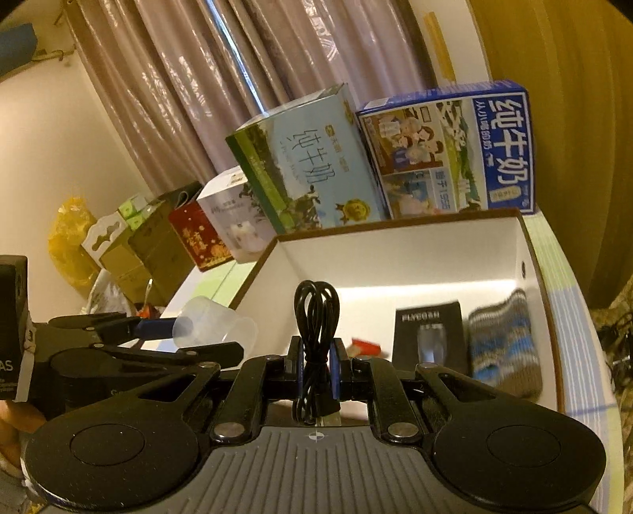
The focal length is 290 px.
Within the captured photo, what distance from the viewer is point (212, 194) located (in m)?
0.539

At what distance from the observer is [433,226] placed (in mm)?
337

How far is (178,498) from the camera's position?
3.5cm

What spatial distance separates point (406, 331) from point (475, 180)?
0.970 feet

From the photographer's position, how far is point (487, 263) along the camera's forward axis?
1.127 feet

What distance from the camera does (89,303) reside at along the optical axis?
98.6cm

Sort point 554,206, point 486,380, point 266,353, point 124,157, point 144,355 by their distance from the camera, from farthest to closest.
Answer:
point 124,157, point 554,206, point 266,353, point 486,380, point 144,355

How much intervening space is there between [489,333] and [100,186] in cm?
210.0

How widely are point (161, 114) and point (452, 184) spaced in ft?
5.377

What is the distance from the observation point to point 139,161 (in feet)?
5.376

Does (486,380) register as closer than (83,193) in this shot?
Yes

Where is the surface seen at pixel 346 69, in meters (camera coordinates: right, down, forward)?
(0.136, -0.879, 1.052)

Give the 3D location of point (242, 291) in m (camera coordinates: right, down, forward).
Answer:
(-0.094, 0.023, 0.377)

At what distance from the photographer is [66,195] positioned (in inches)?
50.00

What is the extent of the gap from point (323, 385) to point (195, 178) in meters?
1.775

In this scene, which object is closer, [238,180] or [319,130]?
[319,130]

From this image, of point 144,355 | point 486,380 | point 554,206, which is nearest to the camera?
point 144,355

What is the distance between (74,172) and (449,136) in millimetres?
1977

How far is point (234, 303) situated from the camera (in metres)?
0.360

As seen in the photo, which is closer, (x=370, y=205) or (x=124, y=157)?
(x=370, y=205)

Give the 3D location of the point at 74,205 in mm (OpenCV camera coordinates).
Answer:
(-1360, -389, 1227)

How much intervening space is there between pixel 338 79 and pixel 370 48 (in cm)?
21.8

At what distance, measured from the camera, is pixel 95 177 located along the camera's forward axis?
1451 mm
